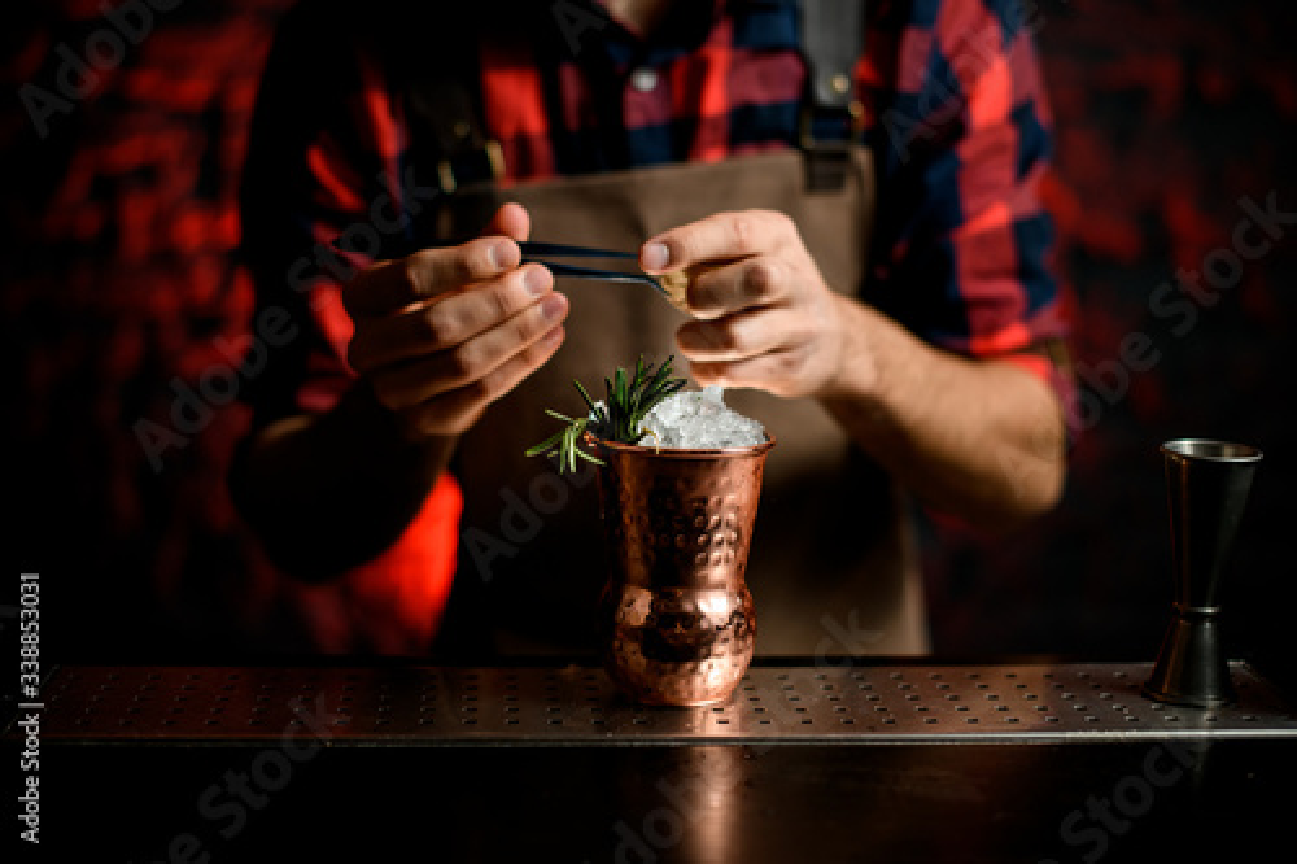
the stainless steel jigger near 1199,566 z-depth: 80.2 centimeters
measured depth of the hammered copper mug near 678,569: 77.5 centimeters
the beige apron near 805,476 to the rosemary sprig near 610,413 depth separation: 24.1 centimeters
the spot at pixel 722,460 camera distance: 76.2 centimeters
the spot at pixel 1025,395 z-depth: 103.3 centimeters
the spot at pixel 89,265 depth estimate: 123.4 centimeters
